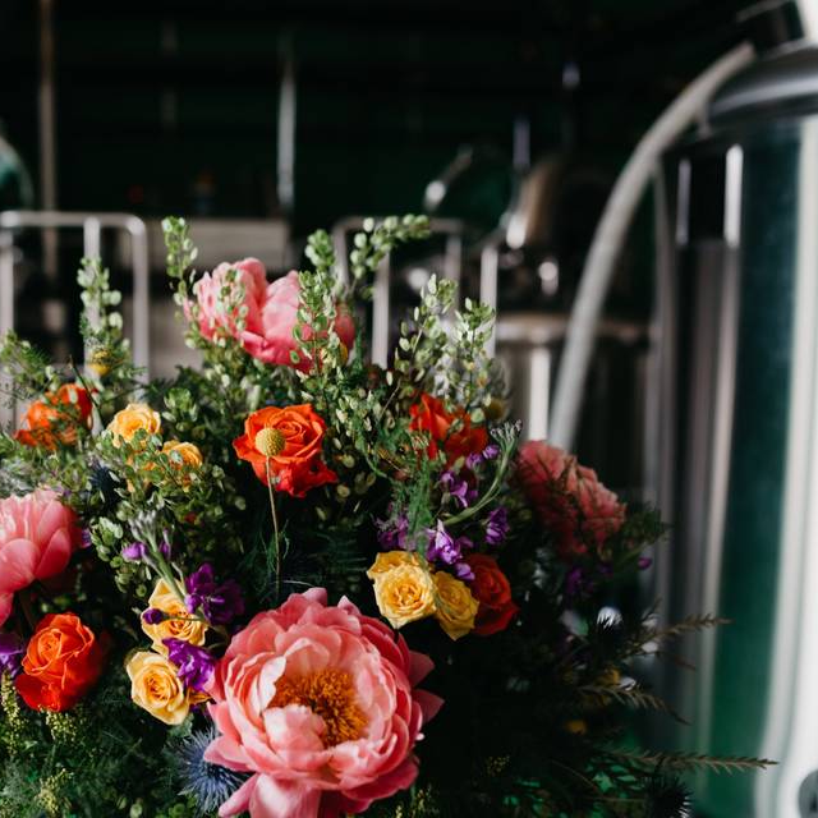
how long the large pink peony at (261,312) in real life
Answer in millimeters. Number only. 119
From the camera, how far is the large pink peony at (261,312)? Answer in millimeters. Number only. 1040
